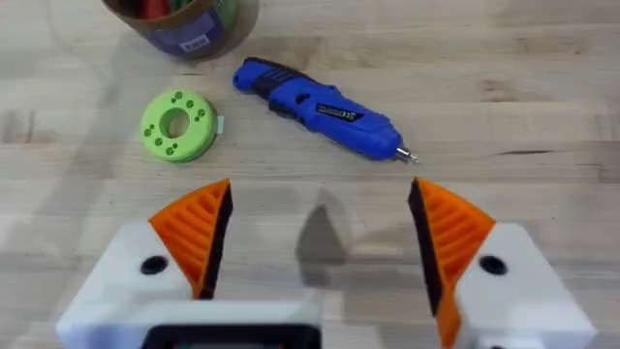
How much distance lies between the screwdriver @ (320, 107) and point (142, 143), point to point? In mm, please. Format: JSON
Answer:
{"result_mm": 238}
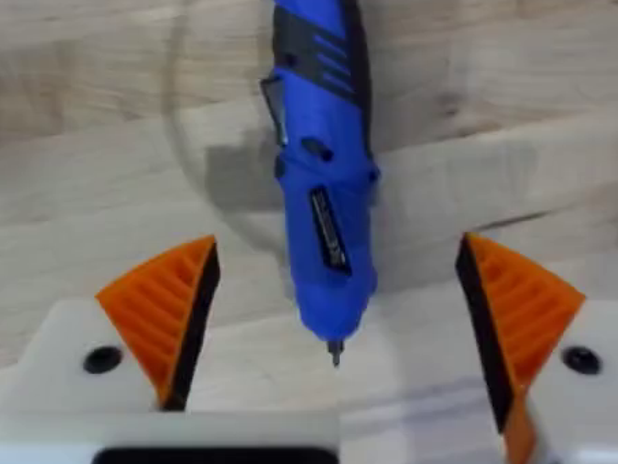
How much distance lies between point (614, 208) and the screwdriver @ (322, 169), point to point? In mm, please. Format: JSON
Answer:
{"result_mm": 193}
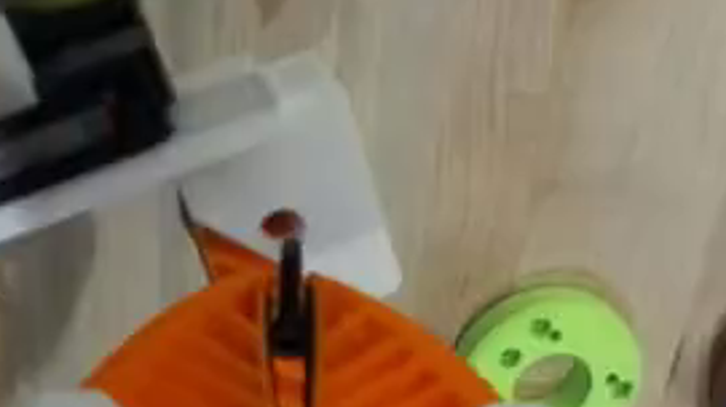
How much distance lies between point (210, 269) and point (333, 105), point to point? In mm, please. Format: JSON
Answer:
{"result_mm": 50}
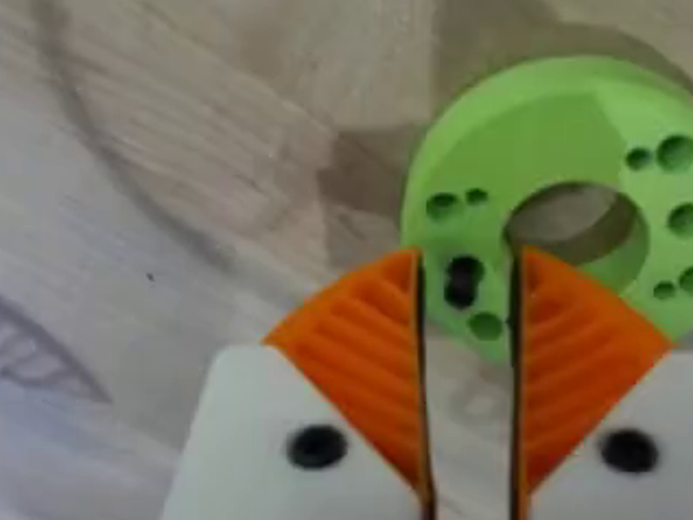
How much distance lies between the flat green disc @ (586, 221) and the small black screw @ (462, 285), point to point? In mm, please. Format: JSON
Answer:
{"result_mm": 42}
